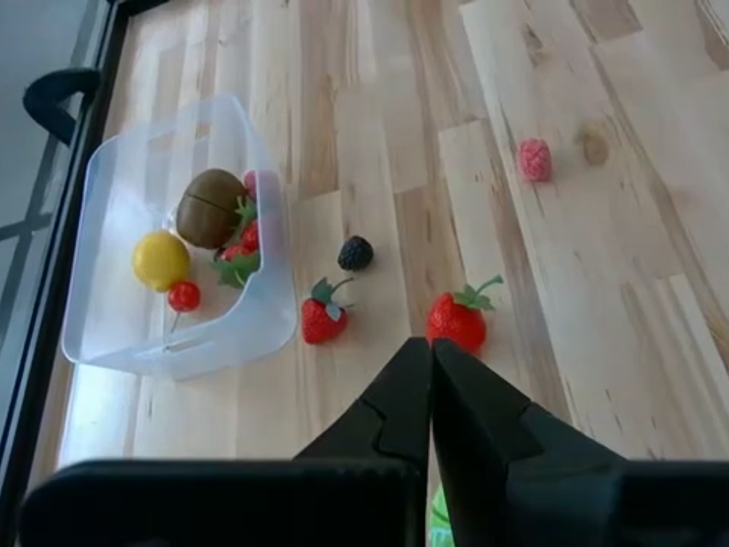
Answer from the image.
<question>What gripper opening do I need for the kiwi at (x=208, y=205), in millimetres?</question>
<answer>51 millimetres</answer>
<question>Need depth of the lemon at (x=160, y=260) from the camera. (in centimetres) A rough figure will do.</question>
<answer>38 centimetres</answer>
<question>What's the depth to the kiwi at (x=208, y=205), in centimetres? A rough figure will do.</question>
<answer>39 centimetres</answer>
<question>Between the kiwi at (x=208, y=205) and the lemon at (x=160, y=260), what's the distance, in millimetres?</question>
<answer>56 millimetres</answer>
